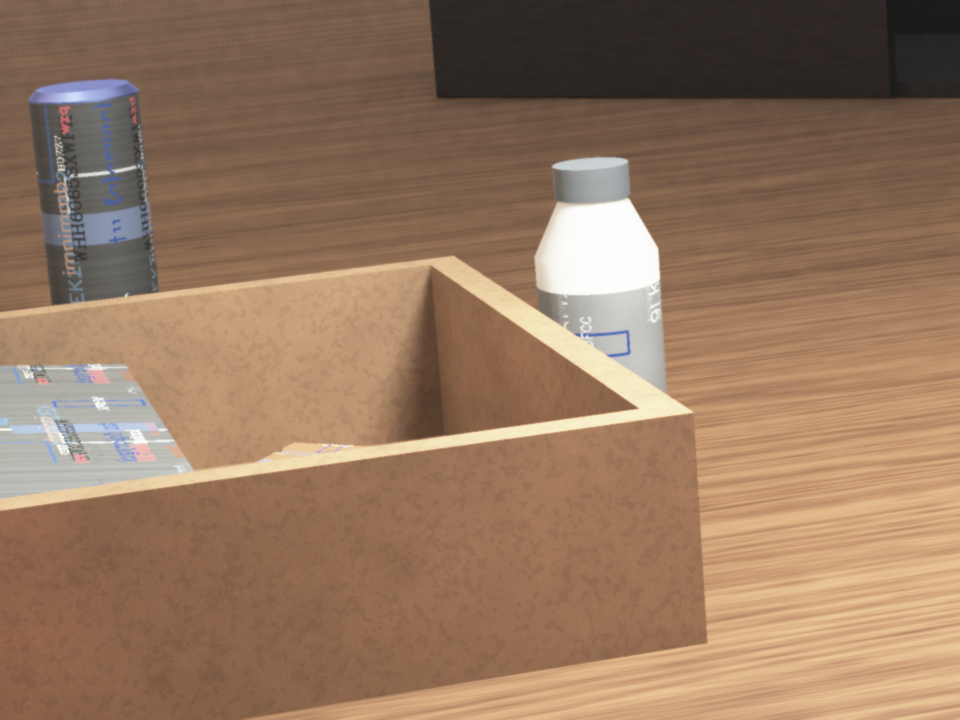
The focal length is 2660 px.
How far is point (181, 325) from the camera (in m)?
1.06
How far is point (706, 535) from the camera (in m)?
0.95
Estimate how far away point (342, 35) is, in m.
2.76
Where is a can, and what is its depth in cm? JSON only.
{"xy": [93, 191], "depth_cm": 127.5}
